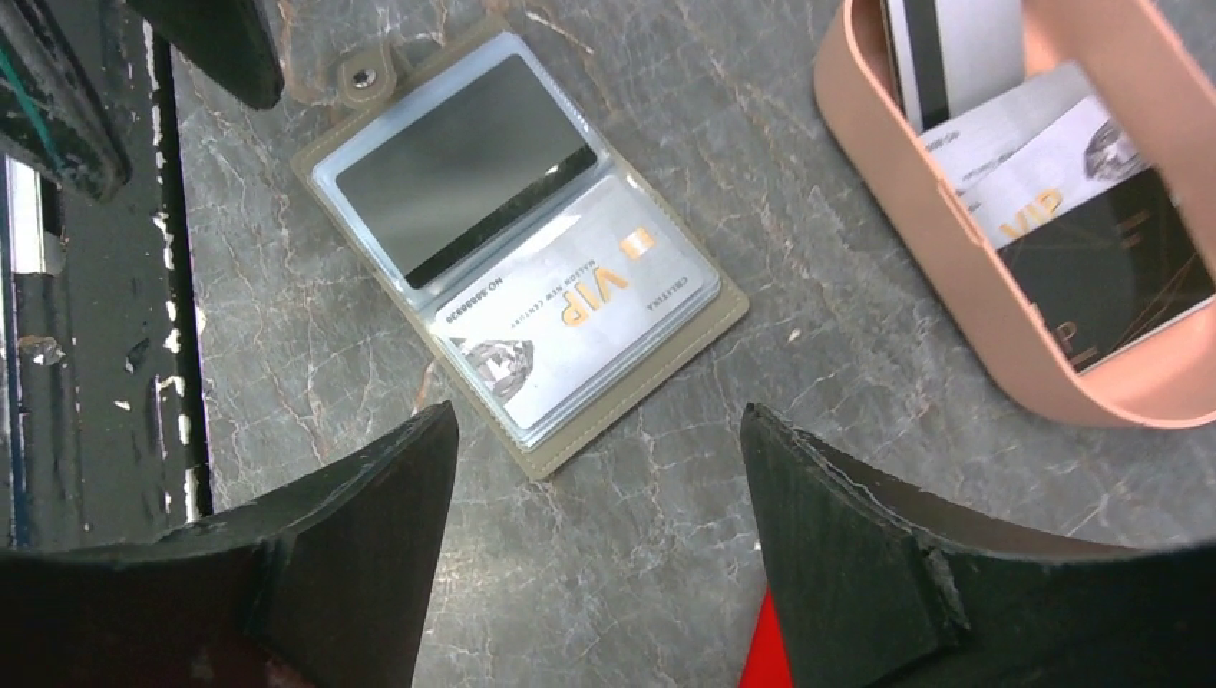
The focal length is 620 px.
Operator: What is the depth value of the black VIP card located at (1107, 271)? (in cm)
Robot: 22.6 cm
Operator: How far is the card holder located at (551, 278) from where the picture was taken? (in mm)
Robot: 227 mm
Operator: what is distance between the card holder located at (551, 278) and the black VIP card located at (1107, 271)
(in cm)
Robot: 20.5 cm
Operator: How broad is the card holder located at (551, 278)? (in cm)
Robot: 9.9 cm
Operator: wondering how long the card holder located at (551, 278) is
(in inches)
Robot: 6.5 in
